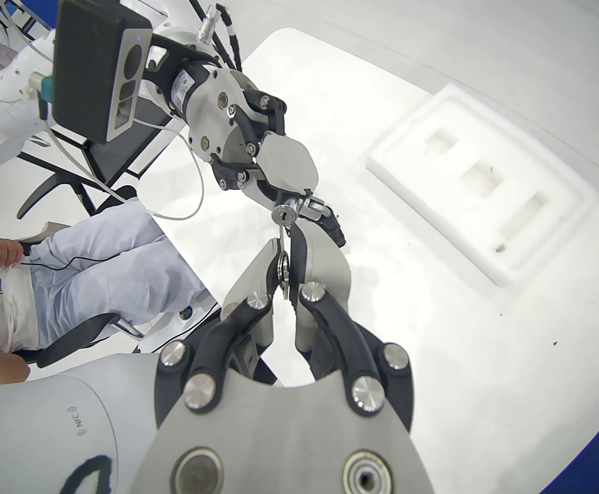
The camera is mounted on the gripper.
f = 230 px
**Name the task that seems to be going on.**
Handling a small metal object with two grippers

**How far is the point at (419, 281) beyond the point at (274, 149) as seen from the camera?**
It's 0.221 meters farther away.

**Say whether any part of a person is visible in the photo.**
Yes, a seated person.

**The white foam tray located at (478, 182): more than 0.8 meters from the lens or not? Answer yes or no.**
No

**i need the depth for the point located at (283, 264)**
Approximately 0.112 meters.

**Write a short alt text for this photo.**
Two robot grippers meet around a small metal object above a white table, with a seated person off to the side.

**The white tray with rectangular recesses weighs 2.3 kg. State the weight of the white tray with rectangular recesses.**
The white tray weighs 2.3 kg.

